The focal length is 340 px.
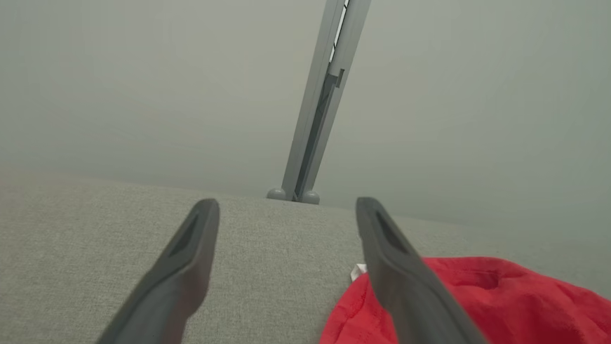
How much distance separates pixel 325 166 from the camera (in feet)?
2.367

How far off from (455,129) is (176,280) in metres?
0.736

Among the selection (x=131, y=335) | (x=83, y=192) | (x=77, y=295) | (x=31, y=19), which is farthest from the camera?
(x=31, y=19)

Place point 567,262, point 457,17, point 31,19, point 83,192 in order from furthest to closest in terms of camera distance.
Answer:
1. point 457,17
2. point 31,19
3. point 567,262
4. point 83,192

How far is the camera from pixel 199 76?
59.7 centimetres

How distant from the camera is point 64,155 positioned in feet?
2.026

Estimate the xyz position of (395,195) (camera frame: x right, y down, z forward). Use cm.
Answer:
(20.1, 5.2, 77.0)

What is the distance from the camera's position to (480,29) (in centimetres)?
63.8

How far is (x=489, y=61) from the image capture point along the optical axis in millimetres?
666

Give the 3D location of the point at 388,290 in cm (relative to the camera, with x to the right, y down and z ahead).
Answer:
(1.9, 2.7, 7.9)

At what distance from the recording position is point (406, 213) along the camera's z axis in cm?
79.5

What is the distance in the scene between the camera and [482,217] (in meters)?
0.825

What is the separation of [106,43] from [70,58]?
0.066m

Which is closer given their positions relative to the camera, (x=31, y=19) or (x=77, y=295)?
(x=77, y=295)

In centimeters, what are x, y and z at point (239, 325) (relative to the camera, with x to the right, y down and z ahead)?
(-4.4, 10.4, 22.8)

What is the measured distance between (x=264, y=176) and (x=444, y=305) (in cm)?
64.2

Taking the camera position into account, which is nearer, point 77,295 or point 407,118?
point 77,295

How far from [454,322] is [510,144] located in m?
0.800

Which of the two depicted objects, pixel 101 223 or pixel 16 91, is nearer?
pixel 101 223

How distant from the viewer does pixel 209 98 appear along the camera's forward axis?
2.022 feet

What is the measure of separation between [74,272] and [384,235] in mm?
241

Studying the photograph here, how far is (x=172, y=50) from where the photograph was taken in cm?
57.3

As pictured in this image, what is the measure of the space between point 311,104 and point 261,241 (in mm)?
386
